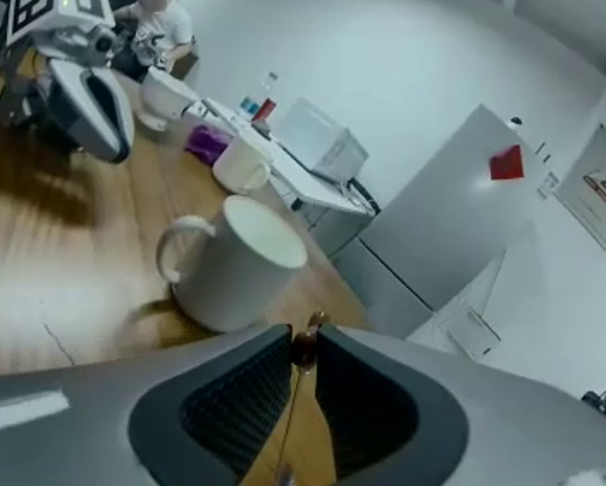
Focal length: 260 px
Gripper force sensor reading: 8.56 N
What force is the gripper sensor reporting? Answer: The gripper force sensor is reporting 8.56 N.
what depth is the surface at (92, 249) at Answer: Approximately 18.1 cm.
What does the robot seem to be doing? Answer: It seems to be working with the mugs on a wooden table.
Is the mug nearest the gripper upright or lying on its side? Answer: The mug nearest the gripper is standing upright on the table.
does the spot at pixel (283, 445) exceed 35 cm in distance from the camera Answer: no
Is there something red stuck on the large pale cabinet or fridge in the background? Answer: Yes, there is a red piece stuck on it.
